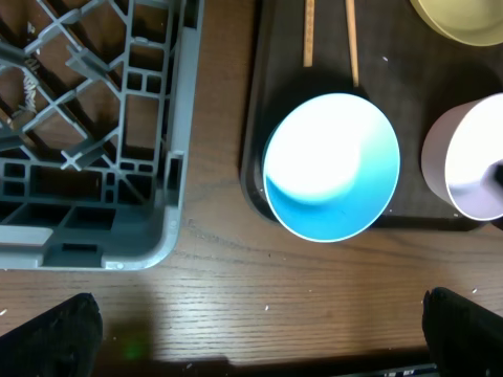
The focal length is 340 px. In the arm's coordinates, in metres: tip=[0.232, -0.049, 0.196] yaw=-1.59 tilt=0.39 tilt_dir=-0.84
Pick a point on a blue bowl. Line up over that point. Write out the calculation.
Blue bowl: pixel (331, 165)
Going straight down, the gripper lands at: (185, 182)
Offset right in the image ≈ 0.134 m
Offset up in the image ≈ 0.012 m
Image right, in the arm's axes = (cos(yaw), sin(yaw)) = (cos(-1.59), sin(-1.59)) = (-0.019, -1.000)
Image up, in the arm's axes = (-sin(yaw), cos(yaw)) = (1.000, -0.019)
Move = offset right * image right + offset up * image up = 0.134 * (-0.019, -1.000) + 0.012 * (1.000, -0.019) = (0.009, -0.134) m
Goal = tip + move = (0.232, -0.049) + (0.009, -0.134) = (0.241, -0.183) m
Length of the move = sqrt(0.009^2 + (-0.134)^2) = 0.134 m
Lined up before moving (within 0.02 m)? 0.134 >= 0.02, so no
